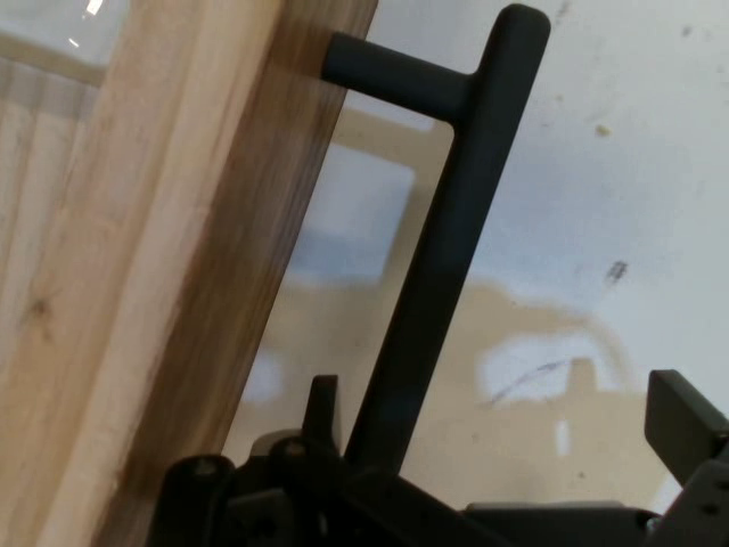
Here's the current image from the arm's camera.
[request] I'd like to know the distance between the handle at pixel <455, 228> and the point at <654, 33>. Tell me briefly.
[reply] ~13.8 cm
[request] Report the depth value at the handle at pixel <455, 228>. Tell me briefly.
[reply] The handle at pixel <455, 228> sits about 16.9 cm away.
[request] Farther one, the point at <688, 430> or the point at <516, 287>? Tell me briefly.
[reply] That would be the point at <516, 287>.
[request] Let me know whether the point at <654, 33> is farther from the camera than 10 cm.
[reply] yes
